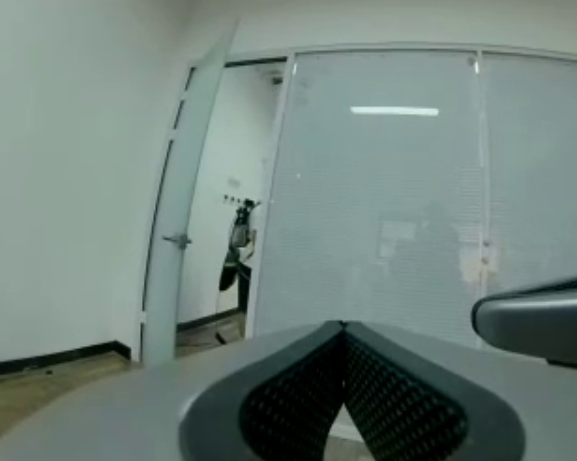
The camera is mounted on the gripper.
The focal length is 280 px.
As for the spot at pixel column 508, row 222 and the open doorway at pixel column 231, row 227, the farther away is the open doorway at pixel column 231, row 227.
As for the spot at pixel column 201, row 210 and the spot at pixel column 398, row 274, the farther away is the spot at pixel column 201, row 210.
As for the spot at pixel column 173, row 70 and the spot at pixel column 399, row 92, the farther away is the spot at pixel column 173, row 70.
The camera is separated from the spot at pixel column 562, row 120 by 3.4 feet.
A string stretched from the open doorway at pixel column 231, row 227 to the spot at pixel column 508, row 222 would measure 5.2 feet.
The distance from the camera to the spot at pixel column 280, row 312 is 5.3 feet.
